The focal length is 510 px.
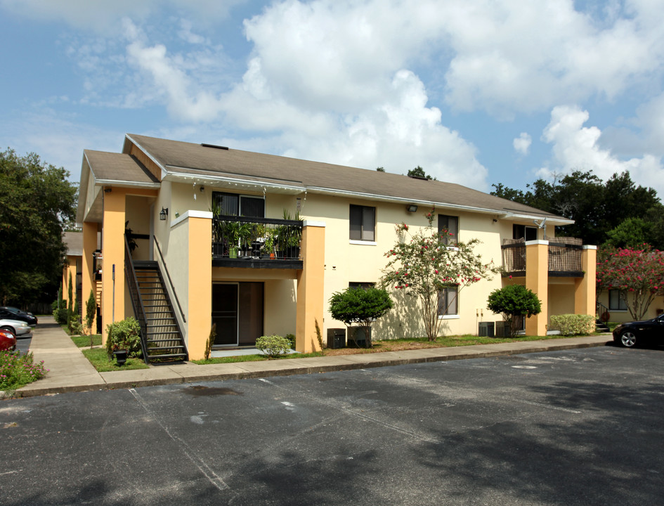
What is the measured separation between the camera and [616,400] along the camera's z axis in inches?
372

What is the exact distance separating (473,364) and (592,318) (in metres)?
10.5

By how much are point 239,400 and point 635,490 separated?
20.7 feet

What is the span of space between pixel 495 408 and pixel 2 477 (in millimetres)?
7150

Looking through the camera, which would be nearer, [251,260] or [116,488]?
[116,488]

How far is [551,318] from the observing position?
21578 millimetres

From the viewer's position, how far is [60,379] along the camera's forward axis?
35.3ft

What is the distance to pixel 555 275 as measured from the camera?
21250 millimetres

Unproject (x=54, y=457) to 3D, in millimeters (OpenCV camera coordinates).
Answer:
(-3354, 2475, 6145)

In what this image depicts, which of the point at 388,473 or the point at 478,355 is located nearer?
the point at 388,473

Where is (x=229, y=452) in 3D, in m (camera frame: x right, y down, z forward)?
(-1.28, 2.50, 6.36)

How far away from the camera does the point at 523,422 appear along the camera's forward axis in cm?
788

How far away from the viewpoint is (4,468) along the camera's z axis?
578 centimetres

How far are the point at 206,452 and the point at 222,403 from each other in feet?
9.10

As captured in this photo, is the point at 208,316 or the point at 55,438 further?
the point at 208,316

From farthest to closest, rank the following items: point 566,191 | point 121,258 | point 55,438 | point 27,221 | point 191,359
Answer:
point 566,191, point 27,221, point 121,258, point 191,359, point 55,438

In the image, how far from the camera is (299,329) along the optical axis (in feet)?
49.6

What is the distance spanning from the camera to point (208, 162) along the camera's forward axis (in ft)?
55.8

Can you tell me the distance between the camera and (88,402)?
9.16 meters

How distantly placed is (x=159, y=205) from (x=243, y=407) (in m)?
10.2

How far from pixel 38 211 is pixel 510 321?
27.3m

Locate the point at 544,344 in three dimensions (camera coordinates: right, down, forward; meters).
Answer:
(7.62, 3.26, 18.20)

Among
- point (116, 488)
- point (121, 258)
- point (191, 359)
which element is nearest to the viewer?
point (116, 488)
